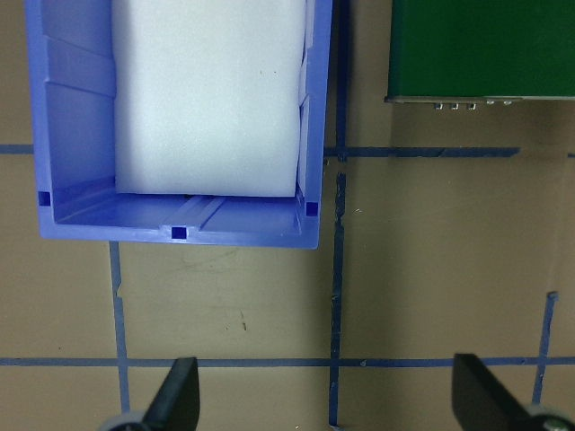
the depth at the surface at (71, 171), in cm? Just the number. 31.7
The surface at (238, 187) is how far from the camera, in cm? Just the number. 39.8
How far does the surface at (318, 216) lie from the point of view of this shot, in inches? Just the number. 12.1
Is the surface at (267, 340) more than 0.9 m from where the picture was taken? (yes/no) No.
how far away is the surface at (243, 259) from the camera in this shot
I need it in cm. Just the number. 45.0
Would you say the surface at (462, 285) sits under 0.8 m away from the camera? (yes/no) Yes.
